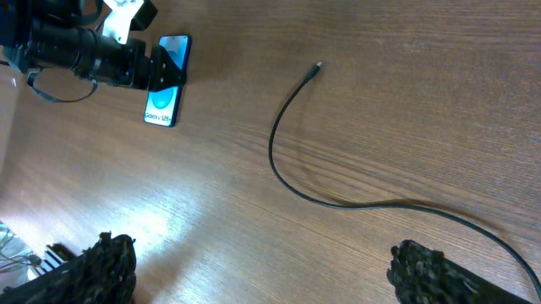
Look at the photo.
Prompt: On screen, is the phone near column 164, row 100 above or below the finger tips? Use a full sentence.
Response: The phone near column 164, row 100 appears above the finger tips in the shot.

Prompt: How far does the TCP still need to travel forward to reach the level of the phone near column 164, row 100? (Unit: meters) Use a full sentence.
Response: The along-axis distance from the fingertips to the phone near column 164, row 100 works out to 0.39 m.

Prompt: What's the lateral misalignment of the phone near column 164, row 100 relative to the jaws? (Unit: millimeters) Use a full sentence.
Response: The lateral move that lines the hand up with the phone near column 164, row 100 is 182 mm left.

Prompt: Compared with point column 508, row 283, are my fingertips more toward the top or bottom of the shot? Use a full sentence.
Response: The fingertips are closer to the top edge than point column 508, row 283.

